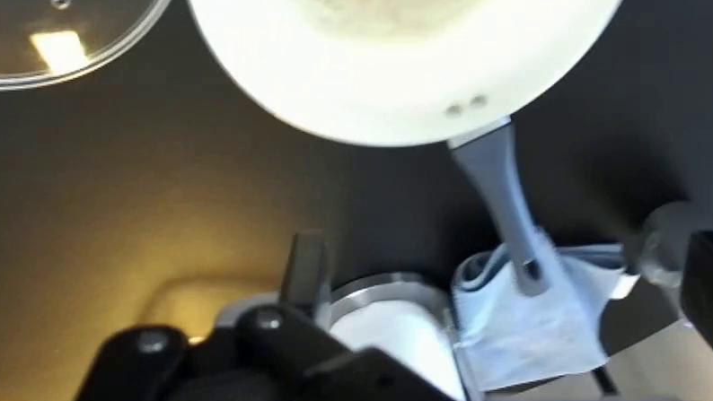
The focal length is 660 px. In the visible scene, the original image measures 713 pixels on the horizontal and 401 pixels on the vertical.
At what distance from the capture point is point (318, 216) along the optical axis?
572 mm

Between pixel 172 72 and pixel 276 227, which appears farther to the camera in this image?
pixel 276 227

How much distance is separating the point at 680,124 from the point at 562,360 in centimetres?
25.2

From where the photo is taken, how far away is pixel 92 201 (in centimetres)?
52.1

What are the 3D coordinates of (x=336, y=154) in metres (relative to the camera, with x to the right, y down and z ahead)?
(-0.016, -0.037, 0.529)

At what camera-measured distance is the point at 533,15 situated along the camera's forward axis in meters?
0.421

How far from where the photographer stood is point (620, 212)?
0.639 m

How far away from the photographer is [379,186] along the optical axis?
56.0 centimetres

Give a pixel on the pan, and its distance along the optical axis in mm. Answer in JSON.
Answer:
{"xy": [400, 4], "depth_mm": 448}

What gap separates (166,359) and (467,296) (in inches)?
19.88

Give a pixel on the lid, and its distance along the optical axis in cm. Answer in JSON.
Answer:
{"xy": [4, 4], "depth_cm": 41.0}

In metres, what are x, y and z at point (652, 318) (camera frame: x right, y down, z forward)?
(0.352, 0.141, 0.769)

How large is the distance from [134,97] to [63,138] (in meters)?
0.062

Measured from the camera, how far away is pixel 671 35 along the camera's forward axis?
50.6cm

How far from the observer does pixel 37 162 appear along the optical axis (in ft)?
1.603

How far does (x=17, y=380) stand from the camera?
0.648 meters

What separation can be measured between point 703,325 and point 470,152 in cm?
35.4

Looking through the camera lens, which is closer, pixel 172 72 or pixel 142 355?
pixel 142 355

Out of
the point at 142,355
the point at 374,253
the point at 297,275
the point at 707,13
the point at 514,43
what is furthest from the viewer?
the point at 374,253
